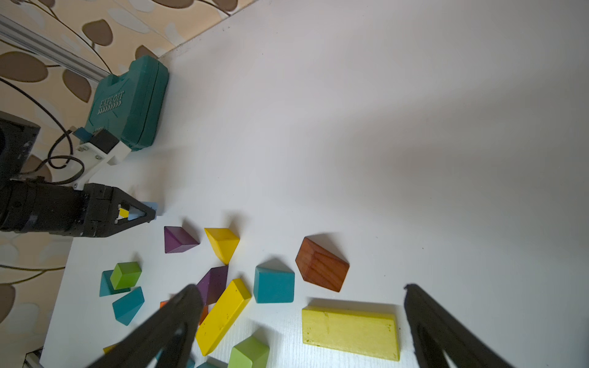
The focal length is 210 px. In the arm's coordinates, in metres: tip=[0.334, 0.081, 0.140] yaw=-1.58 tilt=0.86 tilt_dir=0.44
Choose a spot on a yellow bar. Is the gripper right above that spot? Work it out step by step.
Yellow bar: at (359, 332)
Going straight down, the gripper lands at: (358, 270)
Offset right in the image ≈ 0.000 m
Offset up in the image ≈ -0.048 m
Image right, in the arm's axes = (cos(yaw), sin(yaw)) = (cos(-1.58), sin(-1.58)) = (-0.009, -1.000)
Image up, in the arm's axes = (-sin(yaw), cos(yaw)) = (1.000, -0.009)
Move = offset right × image right + offset up × image up = 0.000 × (-0.009, -1.000) + (-0.048) × (1.000, -0.009) = (-0.048, 0.000) m
Target = tip + move = (0.334, 0.081) + (-0.048, 0.000) = (0.286, 0.081) m
Distance to move = √((-0.048)² + 0.000²) = 0.048 m
Lined up (within 0.02 m)? 0.048 ≥ 0.02, so no
